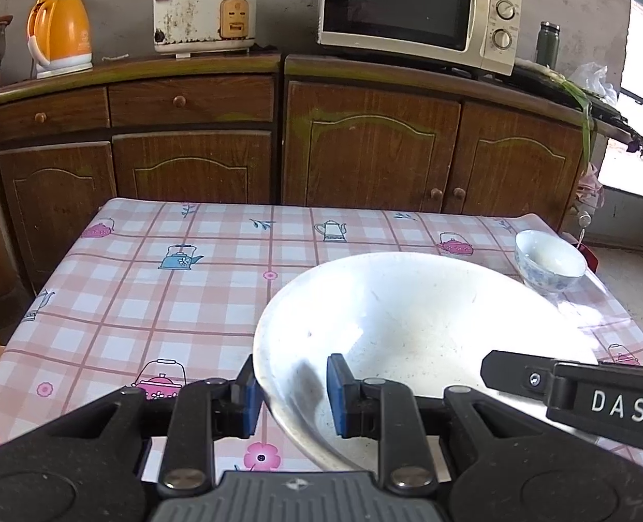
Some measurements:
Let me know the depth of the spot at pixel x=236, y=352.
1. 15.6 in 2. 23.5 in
1

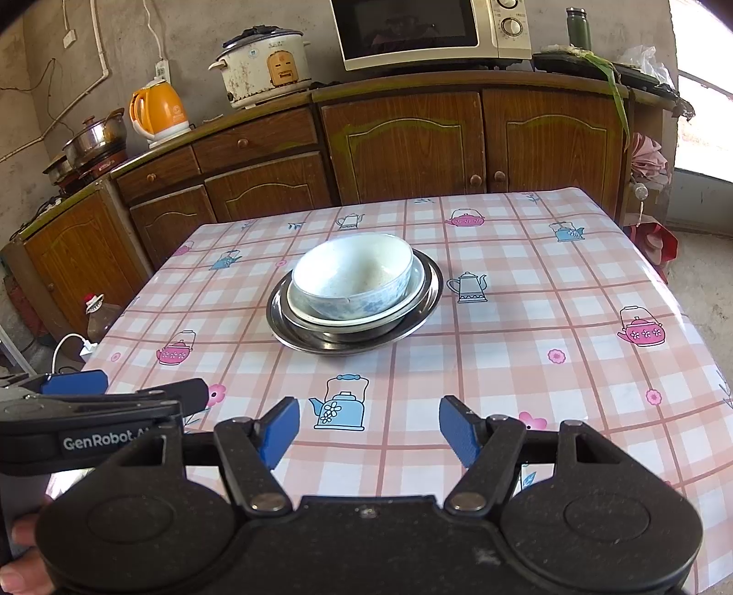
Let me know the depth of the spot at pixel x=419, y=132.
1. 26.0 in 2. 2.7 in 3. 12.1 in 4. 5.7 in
1

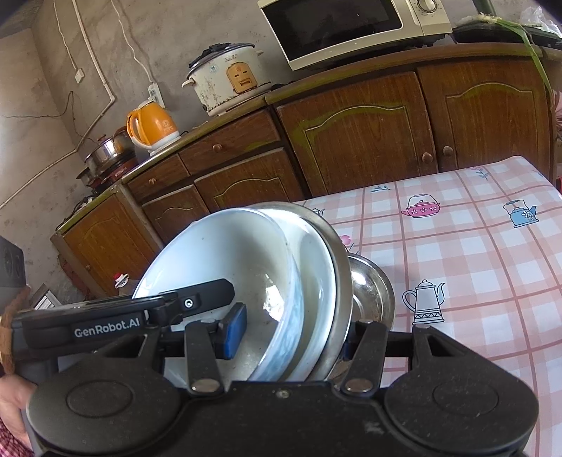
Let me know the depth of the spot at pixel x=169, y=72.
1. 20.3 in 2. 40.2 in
2

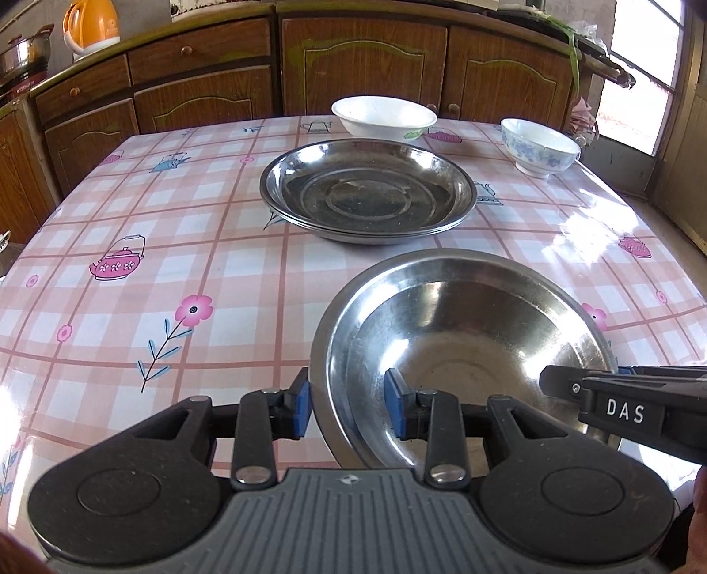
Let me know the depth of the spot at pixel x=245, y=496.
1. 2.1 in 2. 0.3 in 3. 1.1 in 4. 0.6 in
1

